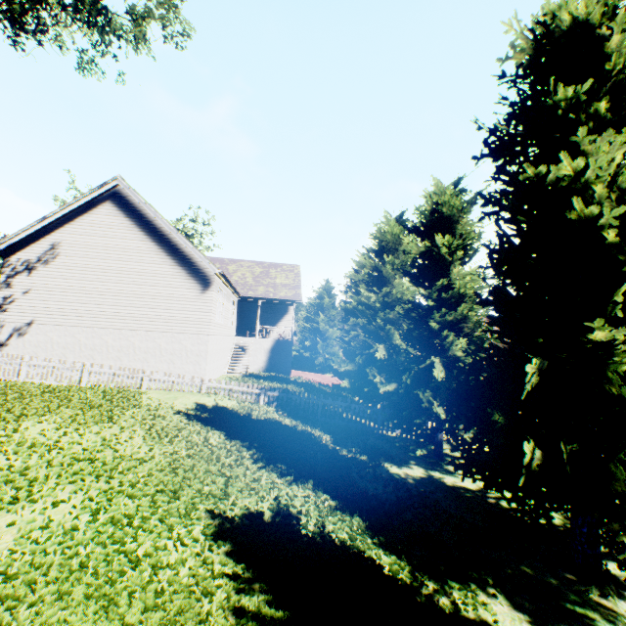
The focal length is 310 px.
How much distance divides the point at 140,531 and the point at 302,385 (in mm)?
13984

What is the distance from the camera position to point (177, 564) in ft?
13.8

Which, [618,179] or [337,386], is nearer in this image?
[618,179]

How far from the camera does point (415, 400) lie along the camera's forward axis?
11156 mm

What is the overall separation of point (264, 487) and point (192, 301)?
11.9 meters

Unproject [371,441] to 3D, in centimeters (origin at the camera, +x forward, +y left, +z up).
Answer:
(1274, -237, -524)

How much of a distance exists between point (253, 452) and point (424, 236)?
9.65m

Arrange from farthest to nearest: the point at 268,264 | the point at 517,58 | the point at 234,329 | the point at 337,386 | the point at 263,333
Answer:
the point at 268,264, the point at 263,333, the point at 234,329, the point at 337,386, the point at 517,58

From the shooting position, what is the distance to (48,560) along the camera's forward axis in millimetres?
3879

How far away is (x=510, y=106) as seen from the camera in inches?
297

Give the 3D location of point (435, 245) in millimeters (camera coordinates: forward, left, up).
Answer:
(11695, -4587, 2504)

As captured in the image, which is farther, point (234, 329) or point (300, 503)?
point (234, 329)

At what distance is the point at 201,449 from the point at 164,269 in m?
11.3

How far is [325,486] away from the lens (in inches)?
287

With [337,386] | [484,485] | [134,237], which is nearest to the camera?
[484,485]

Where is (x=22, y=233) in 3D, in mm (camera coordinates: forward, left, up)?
(15250, 14130, 3884)

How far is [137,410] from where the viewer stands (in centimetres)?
1068

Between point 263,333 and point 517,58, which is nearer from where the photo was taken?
point 517,58

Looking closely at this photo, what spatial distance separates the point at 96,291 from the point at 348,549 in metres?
16.5

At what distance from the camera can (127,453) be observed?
7262mm

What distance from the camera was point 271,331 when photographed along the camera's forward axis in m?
26.8

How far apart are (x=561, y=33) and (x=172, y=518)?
37.6 feet

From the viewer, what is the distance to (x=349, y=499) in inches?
293
